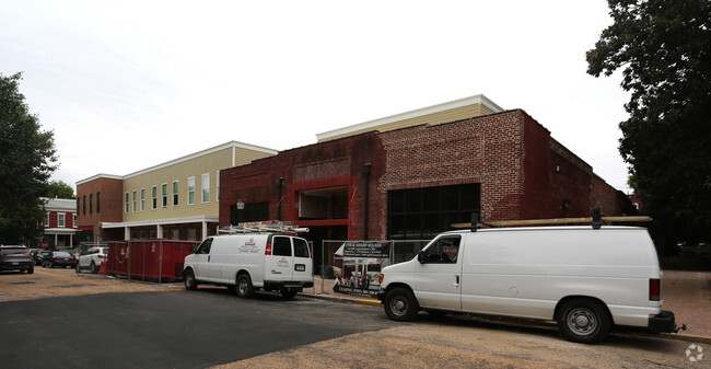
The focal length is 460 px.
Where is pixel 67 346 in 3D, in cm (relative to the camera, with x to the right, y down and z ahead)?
(-451, 253, 716)

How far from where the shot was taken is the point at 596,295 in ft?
25.7

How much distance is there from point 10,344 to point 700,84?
18294 mm

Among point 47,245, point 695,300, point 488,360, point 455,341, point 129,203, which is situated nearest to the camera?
point 488,360

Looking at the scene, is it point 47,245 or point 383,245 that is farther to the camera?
point 47,245

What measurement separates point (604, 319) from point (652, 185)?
580 inches

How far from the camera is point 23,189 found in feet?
66.8

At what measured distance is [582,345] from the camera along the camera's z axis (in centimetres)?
776

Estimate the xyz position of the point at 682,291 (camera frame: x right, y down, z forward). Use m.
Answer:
(10.95, 3.59, 15.34)

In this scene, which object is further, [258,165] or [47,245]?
[47,245]

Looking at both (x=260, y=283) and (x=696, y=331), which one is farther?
(x=260, y=283)

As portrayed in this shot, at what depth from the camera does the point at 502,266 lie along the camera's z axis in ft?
29.1

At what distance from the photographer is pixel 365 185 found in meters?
18.2

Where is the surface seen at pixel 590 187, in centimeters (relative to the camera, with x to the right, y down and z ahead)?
(1174, 16, 2289)

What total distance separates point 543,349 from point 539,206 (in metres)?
8.75

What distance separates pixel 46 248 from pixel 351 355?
5975 cm

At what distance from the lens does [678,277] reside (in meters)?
21.2

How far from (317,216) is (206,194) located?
11.6m

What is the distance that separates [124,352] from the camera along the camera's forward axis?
22.2 ft

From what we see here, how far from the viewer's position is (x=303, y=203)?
21.7 m

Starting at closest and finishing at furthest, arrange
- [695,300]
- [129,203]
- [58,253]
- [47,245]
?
[695,300] → [58,253] → [129,203] → [47,245]

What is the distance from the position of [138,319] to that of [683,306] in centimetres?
1345

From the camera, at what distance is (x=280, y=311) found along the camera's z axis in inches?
444
